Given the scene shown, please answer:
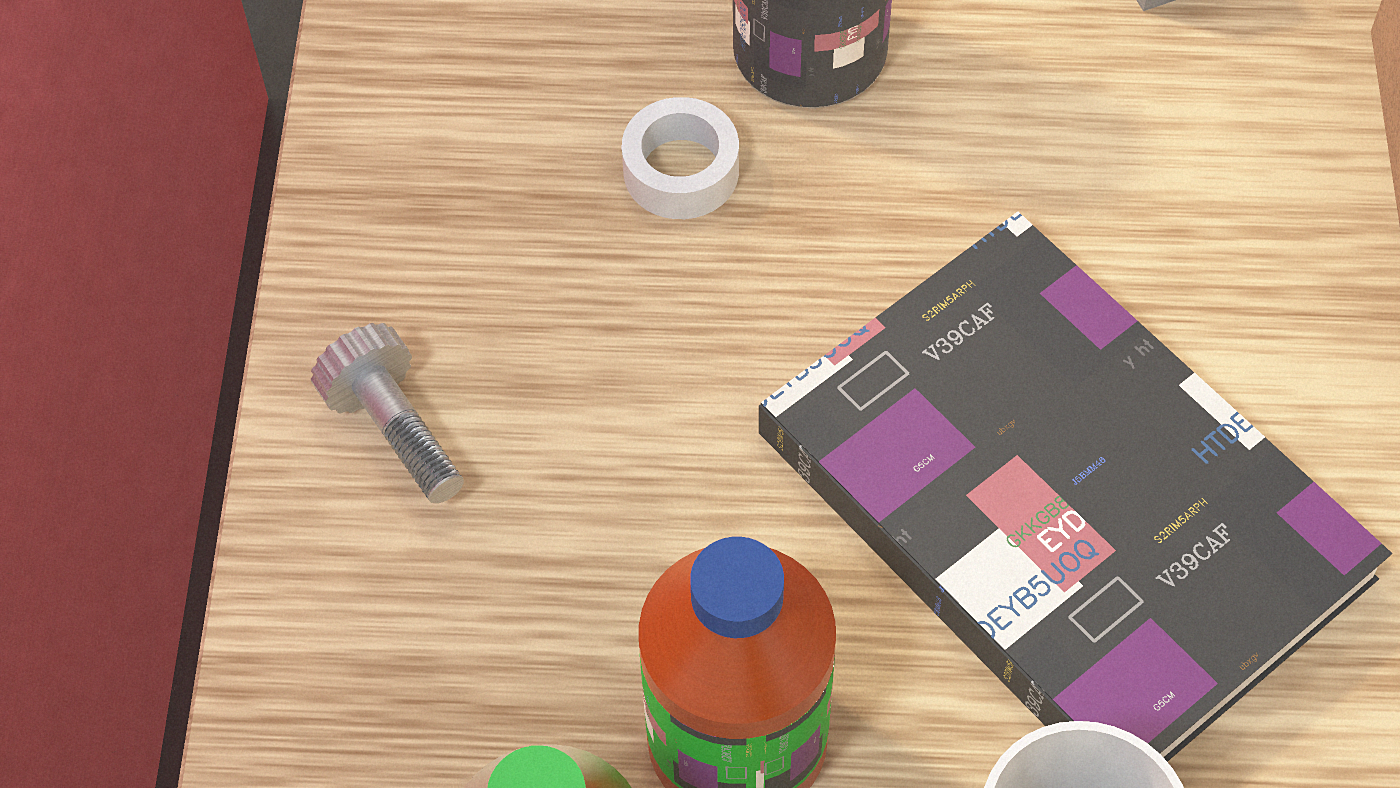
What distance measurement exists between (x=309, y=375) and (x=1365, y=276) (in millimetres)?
427

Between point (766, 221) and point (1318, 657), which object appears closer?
point (1318, 657)

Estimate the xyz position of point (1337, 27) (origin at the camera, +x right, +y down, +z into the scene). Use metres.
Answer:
(0.274, -0.157, 1.063)

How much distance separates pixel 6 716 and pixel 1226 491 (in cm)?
67.8

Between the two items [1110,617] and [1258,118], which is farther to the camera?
[1258,118]

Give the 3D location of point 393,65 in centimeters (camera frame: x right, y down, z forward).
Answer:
(-13.1, -14.1, 106.0)

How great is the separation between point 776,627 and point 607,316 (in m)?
0.23

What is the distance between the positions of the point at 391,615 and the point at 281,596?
0.04 meters

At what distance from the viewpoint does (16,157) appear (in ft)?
4.18

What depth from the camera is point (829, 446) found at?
939 millimetres

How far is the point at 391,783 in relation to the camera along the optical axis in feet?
2.95

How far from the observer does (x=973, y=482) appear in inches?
36.62

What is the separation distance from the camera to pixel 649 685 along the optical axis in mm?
827

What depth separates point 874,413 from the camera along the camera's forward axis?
946 mm

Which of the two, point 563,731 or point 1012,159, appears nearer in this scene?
point 563,731

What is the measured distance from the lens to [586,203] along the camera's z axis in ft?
3.36

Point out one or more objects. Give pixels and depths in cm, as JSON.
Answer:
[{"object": "bottle", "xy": [737, 669], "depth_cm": 80.0}]

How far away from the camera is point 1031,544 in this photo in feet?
3.01
